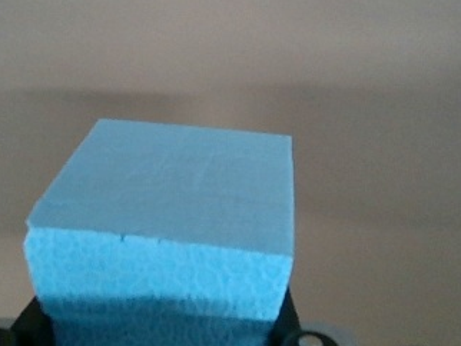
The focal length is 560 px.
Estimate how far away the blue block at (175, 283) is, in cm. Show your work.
Physical size ~ 5.6 cm
Edge pixels: (31, 271), (283, 293)
Size in the image = sqrt((283 - 31)**2 + (293 - 271)**2) = 253 px
Depth = focal length * physical size / size in the image = 560 * 5.6 / 253 = 12.4 cm
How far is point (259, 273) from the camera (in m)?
0.120
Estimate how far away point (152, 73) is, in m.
0.234
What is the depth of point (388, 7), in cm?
22.2
